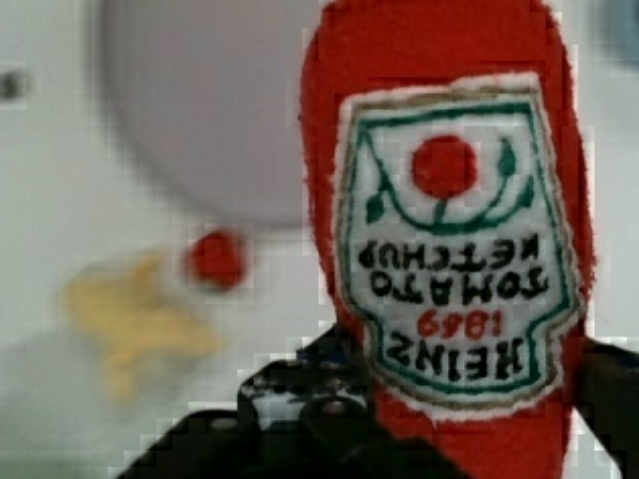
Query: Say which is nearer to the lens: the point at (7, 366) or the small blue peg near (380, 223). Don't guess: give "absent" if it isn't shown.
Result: absent
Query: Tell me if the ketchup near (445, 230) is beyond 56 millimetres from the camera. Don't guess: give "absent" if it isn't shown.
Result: yes
